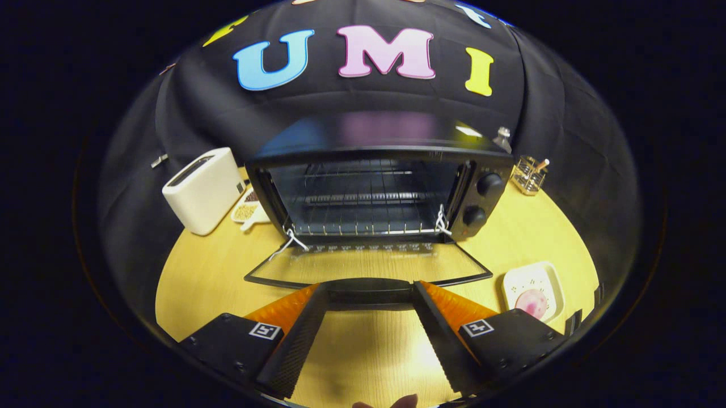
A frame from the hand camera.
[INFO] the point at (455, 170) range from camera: 21.3 cm
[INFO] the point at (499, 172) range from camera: 18.7 cm
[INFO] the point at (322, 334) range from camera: 19.4 cm
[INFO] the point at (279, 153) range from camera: 18.3 cm
